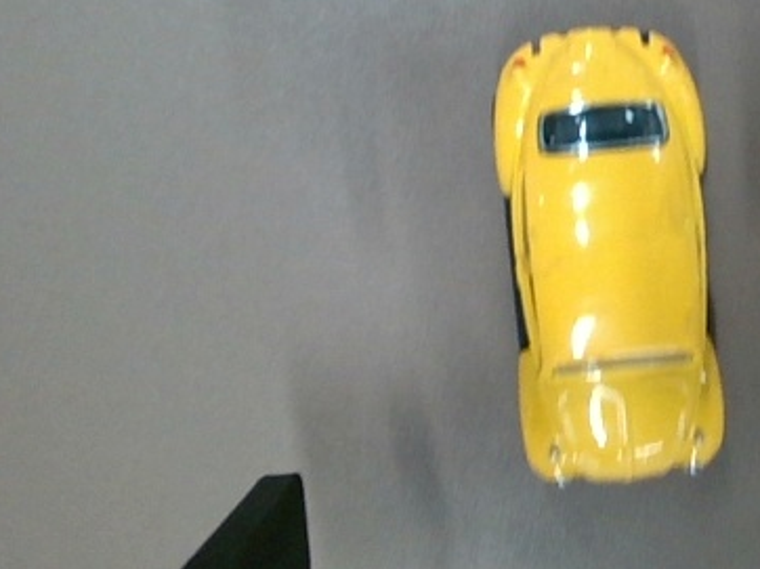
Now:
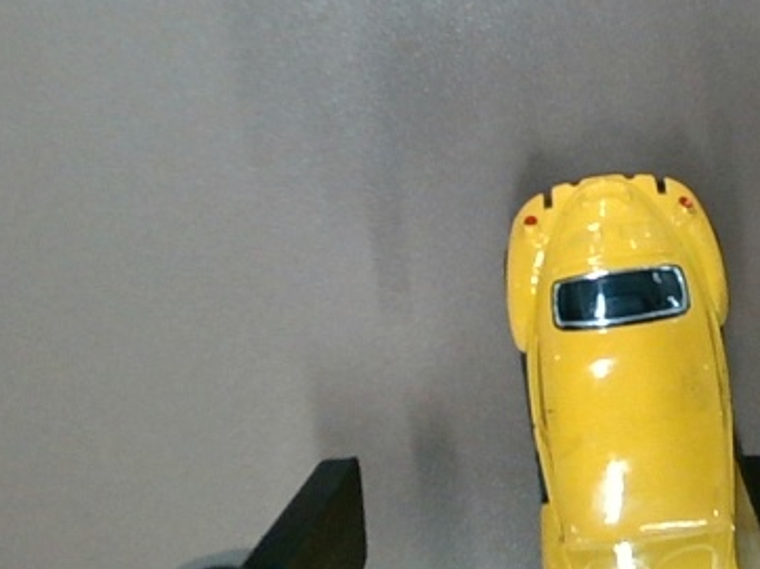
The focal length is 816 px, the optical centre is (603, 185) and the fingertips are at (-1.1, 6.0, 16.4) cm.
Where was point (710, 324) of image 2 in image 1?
[689, 167]
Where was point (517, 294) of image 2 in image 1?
[503, 138]
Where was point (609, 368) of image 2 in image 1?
[589, 190]
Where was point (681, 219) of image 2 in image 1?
[664, 68]
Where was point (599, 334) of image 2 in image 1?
[581, 160]
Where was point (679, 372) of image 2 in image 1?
[656, 198]
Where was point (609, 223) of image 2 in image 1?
[594, 61]
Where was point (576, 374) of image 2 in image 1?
[557, 197]
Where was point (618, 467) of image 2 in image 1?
[594, 286]
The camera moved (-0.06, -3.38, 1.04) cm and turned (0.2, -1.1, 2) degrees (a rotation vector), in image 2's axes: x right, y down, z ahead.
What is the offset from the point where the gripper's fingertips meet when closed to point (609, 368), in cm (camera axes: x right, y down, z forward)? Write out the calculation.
Same point in image 1: (589, 190)
Lens distortion: small
Corrected for the turn = (589, 190) rotated by (-0.2, 1.1, -2) degrees = (605, 193)
Parallax in y = 193 - 368 = -175 px
Pixels from centre = 193 - 185 = 8 px
Depth = (focal length * move down - pixels from centre * move ahead) / parallax = (816 * (-3.38) - 8 * 1.04) / (-175) = (-2758.08 - 8.32) / (-175) = -2766.4 / (-175) = 15.8 cm
Right of the camera = (x - centre x) * depth / focal length = (609 - 603) * 15.8 / 816 = 0.1 cm
Down from the camera = (y - centre y) * depth / focal length = (368 - 185) * 15.8 / 816 = 3.5 cm
From the fingertips = (right, down, depth) - fingertips = (0.1, 3.5, 15.8) - (-1.1, 6.0, 16.4) = (1.2, -2.5, -0.6) cm
Between the fingers? no
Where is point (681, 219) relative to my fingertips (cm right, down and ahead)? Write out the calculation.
Same point in image 1: (664, 68)
Lens distortion: small
Corrected for the turn = (664, 68) rotated by (-0.2, 1.1, -2) degrees = (676, 68)
Parallax in y = 68 - 219 = -151 px
Pixels from centre = 68 - 185 = -117 px
Depth = (focal length * move down - pixels from centre * move ahead) / parallax = (816 * (-3.38) - (-117) * 1.04) / (-151) = (-2758.08 - (-121.68)) / (-151) = -2636.4 / (-151) = 17.5 cm
Right of the camera = (x - centre x) * depth / focal length = (681 - 603) * 17.5 / 816 = 1.7 cm
Down from the camera = (y - centre y) * depth / focal length = (219 - 185) * 17.5 / 816 = 0.7 cm
From the fingertips = (right, down, depth) - fingertips = (1.7, 0.7, 17.5) - (-1.1, 6.0, 16.4) = (2.8, -5.3, 1.1) cm
Between the fingers? no
